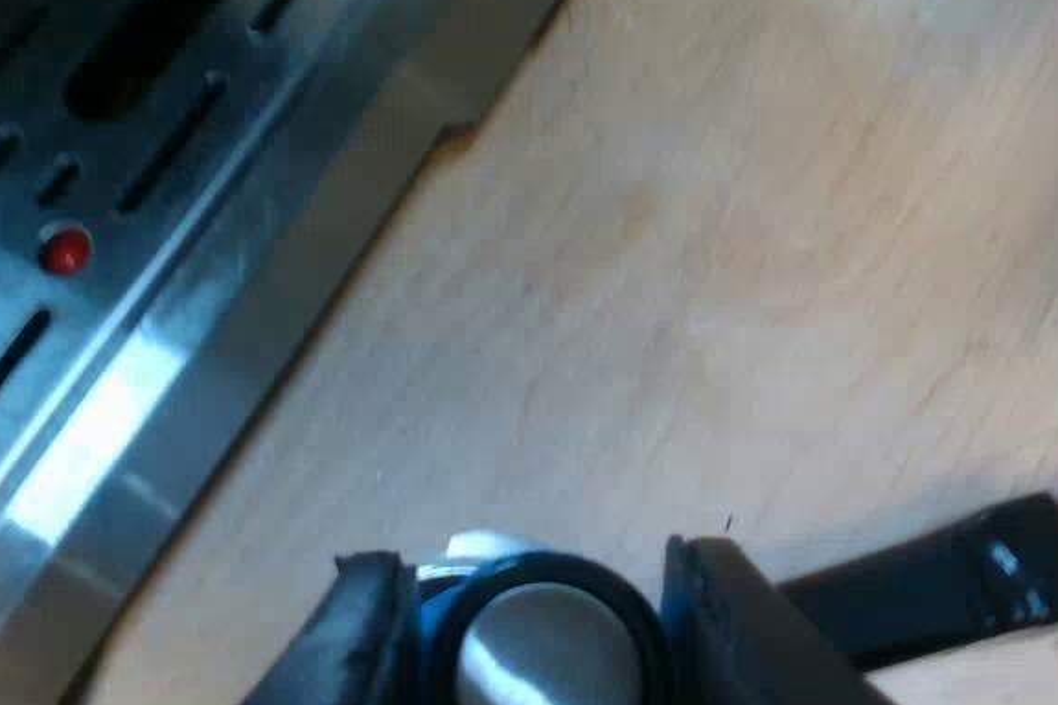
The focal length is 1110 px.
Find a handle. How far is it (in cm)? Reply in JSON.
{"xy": [937, 582], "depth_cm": 21.7}
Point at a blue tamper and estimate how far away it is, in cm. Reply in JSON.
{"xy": [541, 680], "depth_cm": 10.4}
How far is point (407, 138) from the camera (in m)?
0.256
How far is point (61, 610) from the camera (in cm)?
21.4
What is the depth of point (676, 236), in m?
0.280
